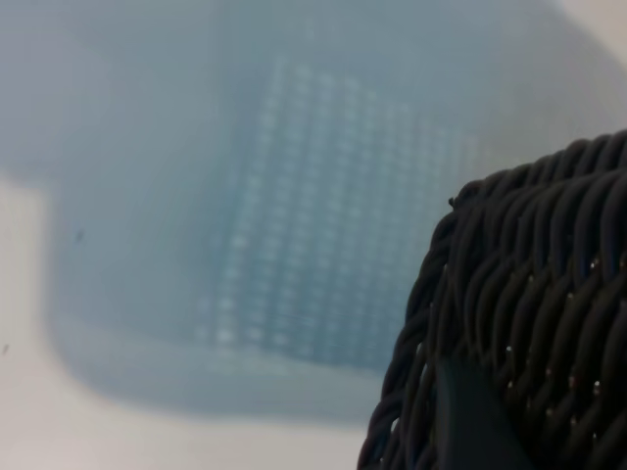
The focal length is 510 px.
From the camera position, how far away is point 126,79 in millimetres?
158

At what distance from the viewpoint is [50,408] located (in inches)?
5.72

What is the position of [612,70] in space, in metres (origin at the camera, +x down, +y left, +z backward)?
(-0.074, -0.143, -0.249)

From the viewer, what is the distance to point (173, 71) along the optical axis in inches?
6.43

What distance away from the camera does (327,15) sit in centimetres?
19.5

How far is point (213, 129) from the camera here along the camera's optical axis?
170mm

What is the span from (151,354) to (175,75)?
0.295 ft

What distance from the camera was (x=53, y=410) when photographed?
0.479ft

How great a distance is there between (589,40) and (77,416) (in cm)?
26.3

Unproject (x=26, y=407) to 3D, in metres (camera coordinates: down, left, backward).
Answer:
(0.052, 0.082, -0.143)

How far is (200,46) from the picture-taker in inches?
6.61

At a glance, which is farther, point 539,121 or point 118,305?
point 539,121

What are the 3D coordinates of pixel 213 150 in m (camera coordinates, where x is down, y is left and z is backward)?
(-0.024, 0.036, -0.171)

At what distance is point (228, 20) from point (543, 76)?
0.495 feet

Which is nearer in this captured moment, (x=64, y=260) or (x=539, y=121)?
(x=64, y=260)

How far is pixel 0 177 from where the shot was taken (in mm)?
144

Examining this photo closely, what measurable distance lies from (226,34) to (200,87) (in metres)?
0.021

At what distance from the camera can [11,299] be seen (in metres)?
0.144

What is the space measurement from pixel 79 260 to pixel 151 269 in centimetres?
2.1

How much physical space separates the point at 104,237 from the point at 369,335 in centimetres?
10.4
